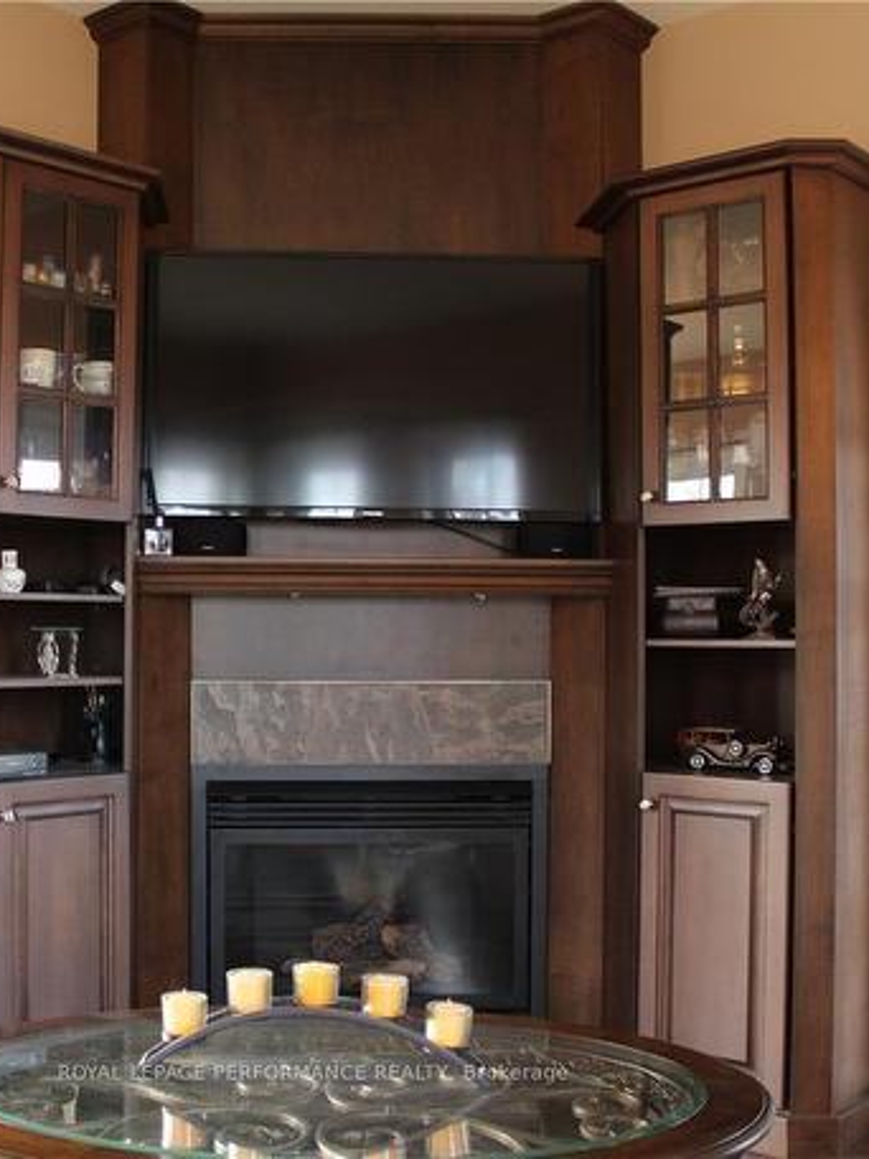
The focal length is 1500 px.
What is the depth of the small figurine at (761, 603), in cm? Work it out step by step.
Endpoints: (769, 565), (749, 636)
Physical size ~ 18.3 cm
Apparent size = sqrt((769 - 749)**2 + (636 - 565)**2) = 74 px
Depth = focal length * physical size / apparent size = 1500 * 18.3 / 74 = 370.9 cm
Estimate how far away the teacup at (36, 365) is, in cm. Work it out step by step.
Endpoints: (39, 347), (39, 387)
Physical size ~ 9.6 cm
Apparent size = 387 - 347 = 40 px
Depth = focal length * physical size / apparent size = 1500 * 9.6 / 40 = 360.0 cm
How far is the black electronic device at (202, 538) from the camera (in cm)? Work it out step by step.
Endpoints: (172, 536), (247, 536)
Physical size ~ 19.7 cm
Apparent size = 247 - 172 = 75 px
Depth = focal length * physical size / apparent size = 1500 * 19.7 / 75 = 394.0 cm
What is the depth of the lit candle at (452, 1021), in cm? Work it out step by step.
Endpoints: (449, 999), (449, 1049)
Physical size ~ 7.4 cm
Apparent size = 1049 - 999 = 50 px
Depth = focal length * physical size / apparent size = 1500 * 7.4 / 50 = 222.0 cm
